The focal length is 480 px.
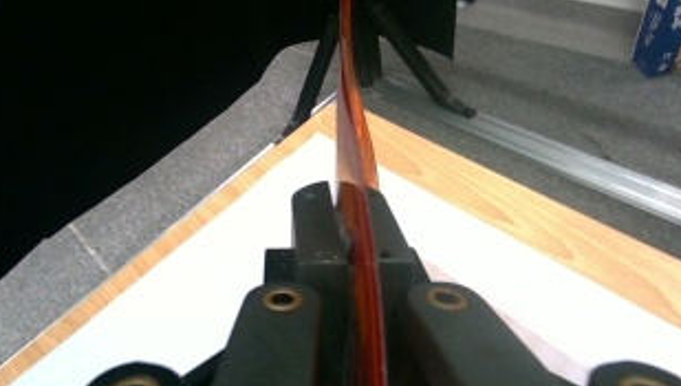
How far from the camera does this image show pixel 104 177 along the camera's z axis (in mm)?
1201

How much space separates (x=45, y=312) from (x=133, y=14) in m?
0.777

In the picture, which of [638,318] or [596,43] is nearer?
[638,318]

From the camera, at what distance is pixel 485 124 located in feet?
4.433

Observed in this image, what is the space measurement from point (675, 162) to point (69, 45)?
4.570 feet

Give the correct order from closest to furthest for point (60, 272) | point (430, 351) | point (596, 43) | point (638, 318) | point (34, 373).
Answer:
point (430, 351) → point (638, 318) → point (34, 373) → point (60, 272) → point (596, 43)

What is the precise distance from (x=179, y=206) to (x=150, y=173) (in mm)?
191

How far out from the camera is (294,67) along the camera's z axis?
1.642 meters

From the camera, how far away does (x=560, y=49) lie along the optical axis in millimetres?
1521

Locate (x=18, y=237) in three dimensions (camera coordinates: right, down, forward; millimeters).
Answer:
(-789, 109, 1098)

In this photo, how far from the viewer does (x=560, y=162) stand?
121.9cm

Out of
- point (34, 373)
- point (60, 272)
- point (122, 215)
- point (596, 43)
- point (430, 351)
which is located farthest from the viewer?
point (596, 43)

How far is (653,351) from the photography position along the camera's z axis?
1.010 feet

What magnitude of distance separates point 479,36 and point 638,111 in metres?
0.538

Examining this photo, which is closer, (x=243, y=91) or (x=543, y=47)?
(x=243, y=91)

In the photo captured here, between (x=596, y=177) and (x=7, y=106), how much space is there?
1.315 m

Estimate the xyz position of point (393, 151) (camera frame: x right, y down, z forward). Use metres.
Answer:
(0.050, -0.041, 0.477)

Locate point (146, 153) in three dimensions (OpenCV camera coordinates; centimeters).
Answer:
(-53.2, -10.9, 126.6)

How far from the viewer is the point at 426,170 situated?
1.488ft

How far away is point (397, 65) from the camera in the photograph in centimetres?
159.0

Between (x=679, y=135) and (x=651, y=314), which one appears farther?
(x=679, y=135)

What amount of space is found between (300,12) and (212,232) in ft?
3.861

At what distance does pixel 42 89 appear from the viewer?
0.969m
